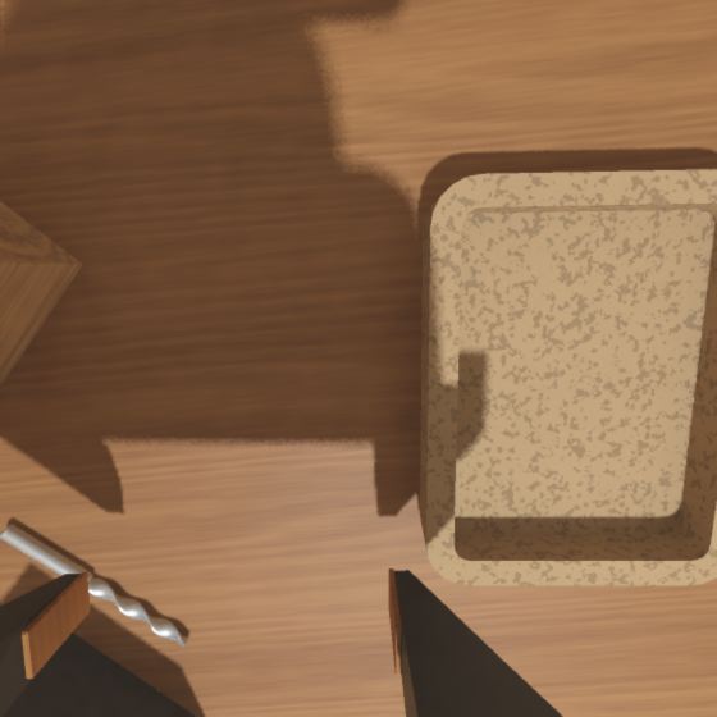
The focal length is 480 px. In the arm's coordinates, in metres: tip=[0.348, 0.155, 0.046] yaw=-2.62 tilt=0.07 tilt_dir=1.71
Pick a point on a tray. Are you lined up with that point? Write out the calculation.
Tray: pixel (571, 379)
Going straight down, the gripper lands at: (261, 533)
Error right in the image ≈ 0.082 m
Error up in the image ≈ 0.045 m
Image right, in the arm's axes = (cos(yaw), sin(yaw)) = (cos(-2.62), sin(-2.62)) = (-0.867, -0.498)
Image up, in the arm's axes = (-sin(yaw), cos(yaw)) = (0.498, -0.867)
Move = error right * image right + error up * image up = 0.082 * (-0.867, -0.498) + 0.045 * (0.498, -0.867) = (-0.049, -0.080) m
Goal = tip + move = (0.348, 0.155) + (-0.049, -0.080) = (0.299, 0.075) m
Distance to move = sqrt((-0.049)^2 + (-0.080)^2) = 0.094 m
Lined up (within 0.02 m)? 0.094 >= 0.02, so no
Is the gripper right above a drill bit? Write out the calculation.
Drill bit: pixel (95, 583)
Going straight down, the gripper lands at: (261, 533)
Error right in the image ≈ -0.048 m
Error up in the image ≈ -0.014 m
Image right, in the arm's axes = (cos(yaw), sin(yaw)) = (cos(-2.62), sin(-2.62)) = (-0.867, -0.498)
Image up, in the arm's axes = (-sin(yaw), cos(yaw)) = (0.498, -0.867)
Move = error right * image right + error up * image up = -0.048 * (-0.867, -0.498) + (-0.014) * (0.498, -0.867) = (0.035, 0.036) m
Goal = tip + move = (0.348, 0.155) + (0.035, 0.036) = (0.383, 0.191) m
Distance to move = sqrt(0.035^2 + 0.036^2) = 0.050 m
Lined up (within 0.02 m)? 0.050 >= 0.02, so no
